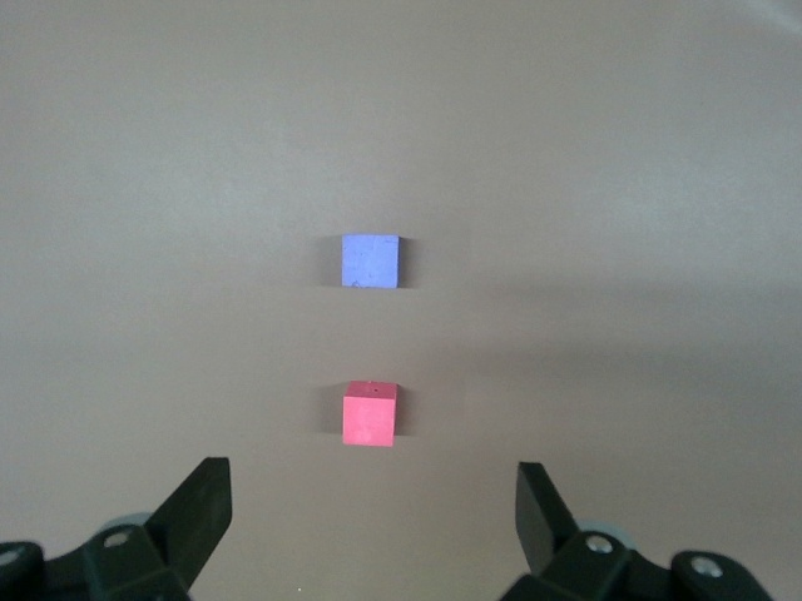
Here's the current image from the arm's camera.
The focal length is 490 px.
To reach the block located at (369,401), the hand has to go left.
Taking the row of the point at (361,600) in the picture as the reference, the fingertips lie above it.
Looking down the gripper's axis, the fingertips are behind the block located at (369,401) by 39.7 cm.
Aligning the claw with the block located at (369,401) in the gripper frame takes 3.2 cm left and 8.4 cm down.
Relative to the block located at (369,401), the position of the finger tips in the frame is lower.
